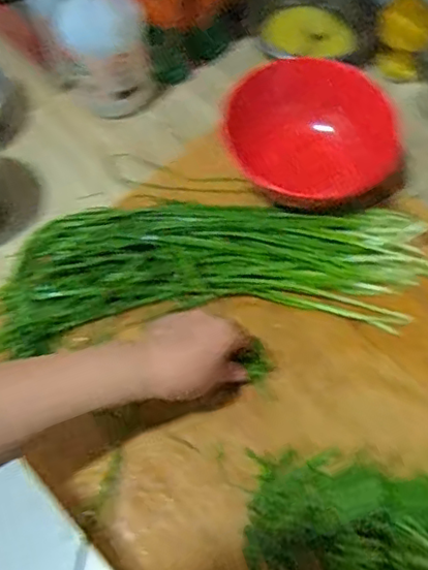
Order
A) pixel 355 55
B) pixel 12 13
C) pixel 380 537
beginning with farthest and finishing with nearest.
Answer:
1. pixel 12 13
2. pixel 355 55
3. pixel 380 537

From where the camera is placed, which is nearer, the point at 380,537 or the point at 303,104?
the point at 380,537

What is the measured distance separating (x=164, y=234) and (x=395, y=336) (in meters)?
0.24

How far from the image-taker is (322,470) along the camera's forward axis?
54.7cm

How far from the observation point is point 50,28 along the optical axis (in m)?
0.69

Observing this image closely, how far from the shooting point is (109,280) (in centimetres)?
60.3

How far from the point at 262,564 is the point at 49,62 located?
0.58m

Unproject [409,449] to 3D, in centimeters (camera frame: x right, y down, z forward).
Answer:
(17.3, 14.2, 55.8)

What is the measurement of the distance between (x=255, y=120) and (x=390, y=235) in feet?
0.64

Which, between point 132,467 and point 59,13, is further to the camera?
point 59,13

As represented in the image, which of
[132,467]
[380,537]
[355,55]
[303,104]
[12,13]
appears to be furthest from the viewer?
[12,13]

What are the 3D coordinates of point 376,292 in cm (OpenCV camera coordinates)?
(15.9, 0.6, 60.0)

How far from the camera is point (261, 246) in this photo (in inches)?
23.67

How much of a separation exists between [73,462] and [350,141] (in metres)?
0.41

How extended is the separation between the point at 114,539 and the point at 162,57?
503 millimetres

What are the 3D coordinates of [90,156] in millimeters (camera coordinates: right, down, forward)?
(-144, -153, 727)

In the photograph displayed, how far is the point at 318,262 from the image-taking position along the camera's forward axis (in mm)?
603

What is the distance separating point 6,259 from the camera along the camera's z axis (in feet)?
2.15

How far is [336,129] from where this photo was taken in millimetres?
654

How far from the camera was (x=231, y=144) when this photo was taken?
66.8cm

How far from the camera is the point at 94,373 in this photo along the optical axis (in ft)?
1.50

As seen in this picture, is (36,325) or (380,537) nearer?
(380,537)

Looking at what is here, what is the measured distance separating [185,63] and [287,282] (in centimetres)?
32.8
